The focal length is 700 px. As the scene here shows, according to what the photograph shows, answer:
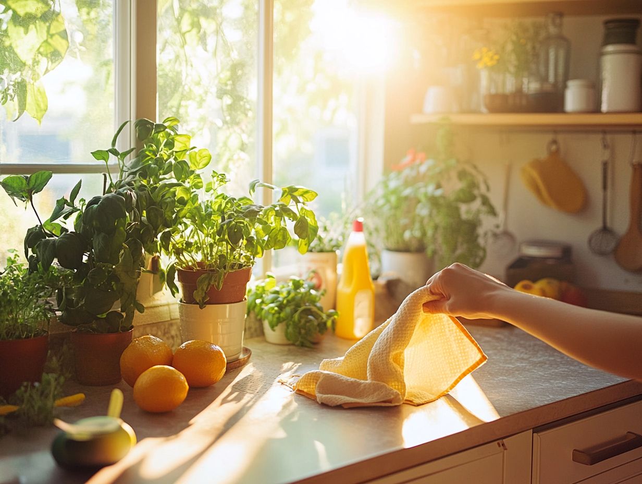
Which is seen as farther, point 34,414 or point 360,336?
point 360,336

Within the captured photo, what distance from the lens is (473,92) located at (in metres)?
2.17

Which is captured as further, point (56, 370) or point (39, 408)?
point (56, 370)

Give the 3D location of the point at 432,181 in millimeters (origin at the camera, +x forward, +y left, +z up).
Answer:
(2102, -335, 183)

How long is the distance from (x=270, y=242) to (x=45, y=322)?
46 centimetres

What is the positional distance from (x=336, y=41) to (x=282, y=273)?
0.74m

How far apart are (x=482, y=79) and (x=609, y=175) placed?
19.5 inches

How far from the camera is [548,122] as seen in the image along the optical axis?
6.59 feet

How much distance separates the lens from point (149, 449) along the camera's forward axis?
40.6 inches

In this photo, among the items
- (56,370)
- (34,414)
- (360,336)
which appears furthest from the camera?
(360,336)

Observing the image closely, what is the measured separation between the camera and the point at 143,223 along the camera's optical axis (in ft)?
4.23

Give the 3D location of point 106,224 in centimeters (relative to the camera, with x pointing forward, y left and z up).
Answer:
(119, 37, 3)

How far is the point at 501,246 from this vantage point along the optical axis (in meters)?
2.28

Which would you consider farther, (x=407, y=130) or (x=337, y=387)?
(x=407, y=130)

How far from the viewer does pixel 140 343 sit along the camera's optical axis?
4.22 ft

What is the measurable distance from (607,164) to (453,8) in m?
0.68

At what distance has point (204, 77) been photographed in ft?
5.50

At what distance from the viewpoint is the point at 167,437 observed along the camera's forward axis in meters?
1.08

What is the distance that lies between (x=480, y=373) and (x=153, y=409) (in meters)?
0.68

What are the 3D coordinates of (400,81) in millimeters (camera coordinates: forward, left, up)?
(2242, -255, 516)

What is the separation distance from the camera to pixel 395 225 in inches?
81.4

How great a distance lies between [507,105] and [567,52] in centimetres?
25

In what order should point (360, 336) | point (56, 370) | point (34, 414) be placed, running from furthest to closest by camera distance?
point (360, 336), point (56, 370), point (34, 414)
